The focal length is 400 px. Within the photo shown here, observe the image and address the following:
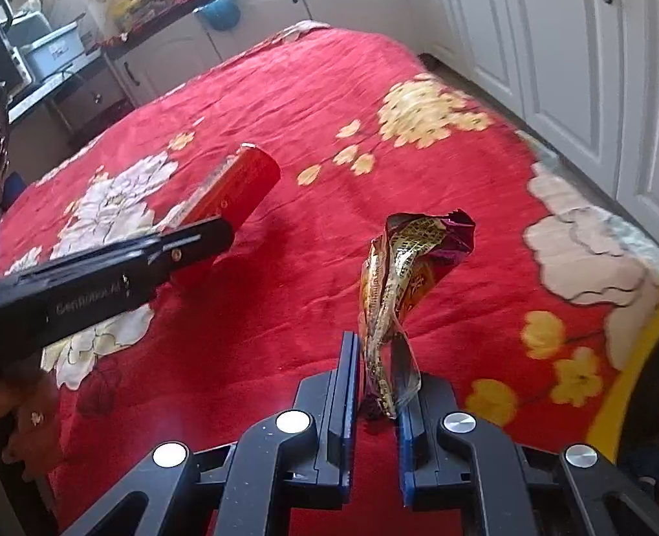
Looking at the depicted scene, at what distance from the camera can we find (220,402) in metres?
0.163

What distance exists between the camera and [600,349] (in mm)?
120

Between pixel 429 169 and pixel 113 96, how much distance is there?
5.732 ft

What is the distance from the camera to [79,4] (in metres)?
1.308

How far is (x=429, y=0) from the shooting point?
1182 millimetres

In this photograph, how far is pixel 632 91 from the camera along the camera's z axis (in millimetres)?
467

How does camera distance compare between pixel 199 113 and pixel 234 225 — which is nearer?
pixel 234 225

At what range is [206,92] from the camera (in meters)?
0.514

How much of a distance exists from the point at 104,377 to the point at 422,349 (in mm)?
180

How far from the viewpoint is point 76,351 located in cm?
22.5

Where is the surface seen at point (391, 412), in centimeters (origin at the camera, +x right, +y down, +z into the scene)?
(1.4, 3.4, 8.9)

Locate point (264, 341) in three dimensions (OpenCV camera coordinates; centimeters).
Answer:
(-3.0, 3.3, 17.6)

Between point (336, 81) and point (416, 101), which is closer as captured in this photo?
point (416, 101)

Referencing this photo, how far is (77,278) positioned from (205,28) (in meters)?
1.622

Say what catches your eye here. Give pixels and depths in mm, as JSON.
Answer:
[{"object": "crumpled foil snack wrapper", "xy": [403, 289], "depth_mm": 110}]

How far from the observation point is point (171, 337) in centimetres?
20.1

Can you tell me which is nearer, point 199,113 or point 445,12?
point 199,113

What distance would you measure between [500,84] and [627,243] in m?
1.074
